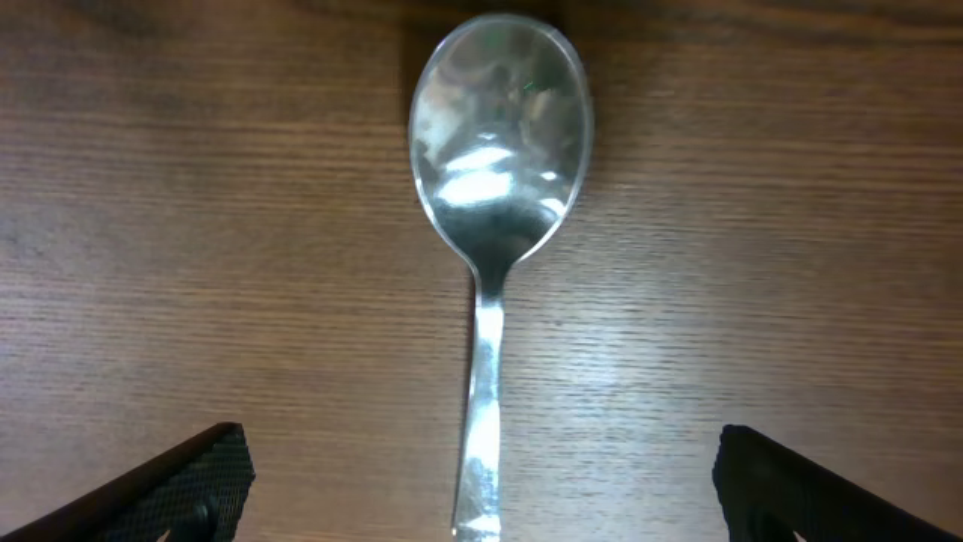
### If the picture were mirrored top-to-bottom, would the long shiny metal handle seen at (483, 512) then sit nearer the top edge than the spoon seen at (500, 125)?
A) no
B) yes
B

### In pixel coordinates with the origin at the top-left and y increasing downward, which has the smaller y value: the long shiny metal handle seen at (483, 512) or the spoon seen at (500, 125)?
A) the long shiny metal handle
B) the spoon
B

